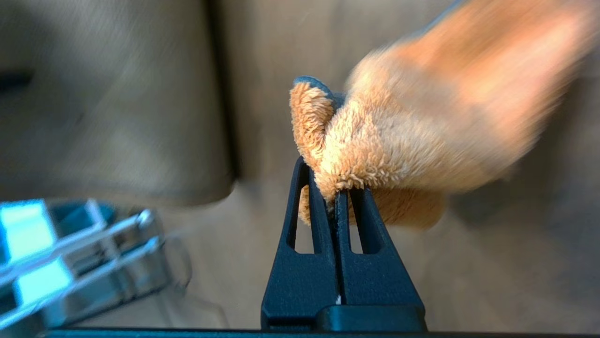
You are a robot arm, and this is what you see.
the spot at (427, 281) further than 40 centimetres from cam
No.
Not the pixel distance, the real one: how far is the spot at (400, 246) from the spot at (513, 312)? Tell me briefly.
Measured in 3D, the distance from the spot at (400, 246) to the spot at (513, 312) is 8.6 centimetres.
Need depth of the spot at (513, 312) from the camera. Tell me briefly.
In this image, the depth of the spot at (513, 312) is roughly 19.9 centimetres.
